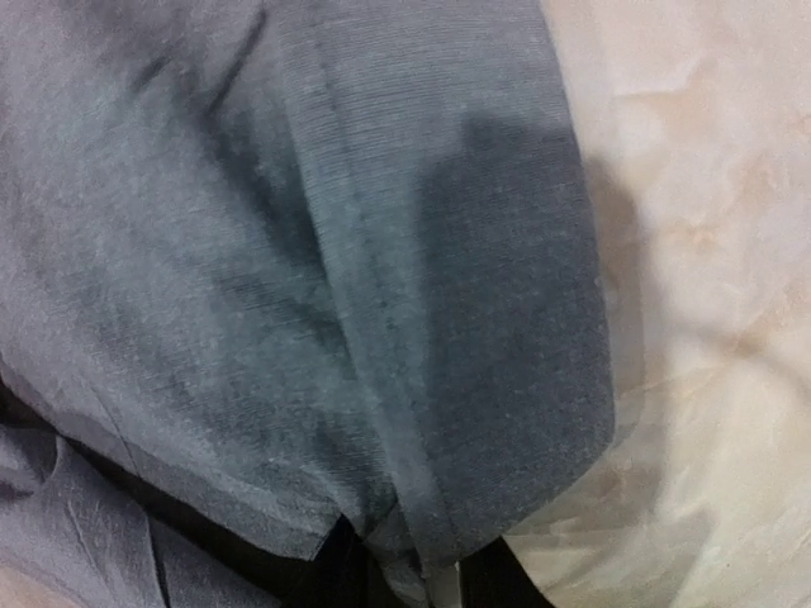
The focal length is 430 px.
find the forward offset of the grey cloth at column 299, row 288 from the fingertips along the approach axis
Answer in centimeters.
0.6 cm
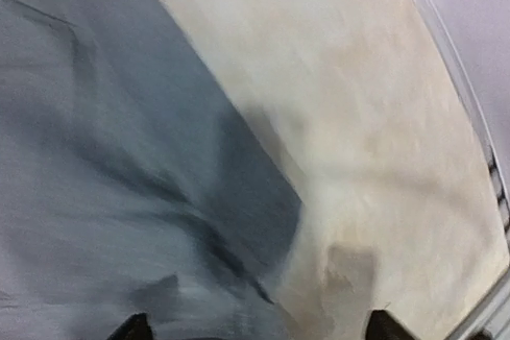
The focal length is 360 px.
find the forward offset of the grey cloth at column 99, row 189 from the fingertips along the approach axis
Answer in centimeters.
4.7 cm
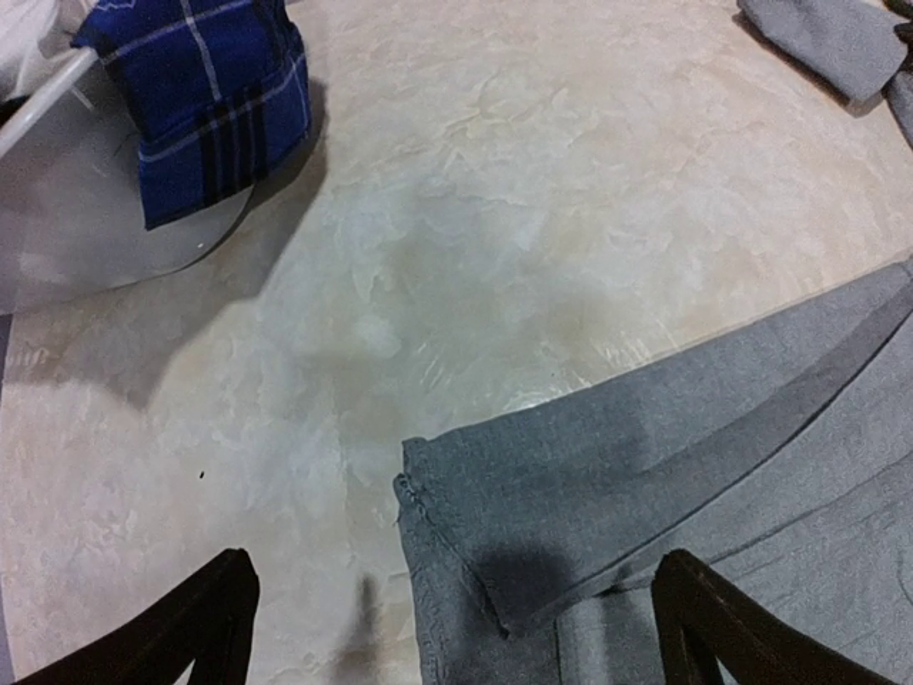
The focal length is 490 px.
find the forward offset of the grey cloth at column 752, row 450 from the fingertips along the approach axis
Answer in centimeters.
7.5 cm
